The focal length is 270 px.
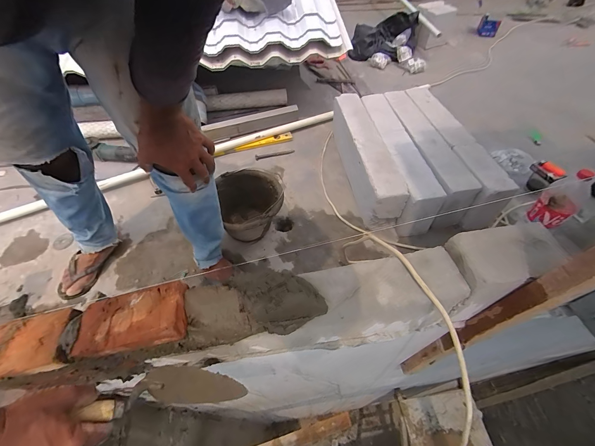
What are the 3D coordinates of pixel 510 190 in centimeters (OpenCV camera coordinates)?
(58.8, -9.0, 75.7)

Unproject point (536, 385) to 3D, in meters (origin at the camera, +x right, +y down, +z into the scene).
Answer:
(1.591, 1.084, 1.825)

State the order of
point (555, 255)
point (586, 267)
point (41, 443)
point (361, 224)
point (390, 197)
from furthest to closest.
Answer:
point (361, 224) > point (390, 197) > point (555, 255) > point (586, 267) > point (41, 443)

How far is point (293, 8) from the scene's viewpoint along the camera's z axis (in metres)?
1.134

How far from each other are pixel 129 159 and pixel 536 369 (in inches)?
104.62

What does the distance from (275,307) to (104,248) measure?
70.4cm

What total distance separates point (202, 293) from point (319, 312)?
19.9cm

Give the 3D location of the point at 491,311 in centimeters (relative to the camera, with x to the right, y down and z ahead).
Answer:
(34.9, 15.9, 49.2)

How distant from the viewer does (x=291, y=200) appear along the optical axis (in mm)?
1083

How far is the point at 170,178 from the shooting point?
0.602m

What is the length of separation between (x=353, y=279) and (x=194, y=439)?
1.119m

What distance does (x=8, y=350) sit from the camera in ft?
1.558

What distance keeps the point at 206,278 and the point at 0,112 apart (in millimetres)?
559

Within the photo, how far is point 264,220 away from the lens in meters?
0.823

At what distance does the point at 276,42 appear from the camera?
1.072 meters

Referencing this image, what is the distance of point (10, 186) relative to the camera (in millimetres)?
1104

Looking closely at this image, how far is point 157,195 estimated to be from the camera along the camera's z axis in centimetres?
107.4

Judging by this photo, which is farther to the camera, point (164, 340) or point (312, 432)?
point (312, 432)

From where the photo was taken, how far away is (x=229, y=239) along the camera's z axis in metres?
0.933

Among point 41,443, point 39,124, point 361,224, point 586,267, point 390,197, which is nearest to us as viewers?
point 41,443

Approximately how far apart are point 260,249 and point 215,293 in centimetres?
48.0

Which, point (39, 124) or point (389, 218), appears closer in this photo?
point (39, 124)

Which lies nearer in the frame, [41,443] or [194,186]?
[41,443]
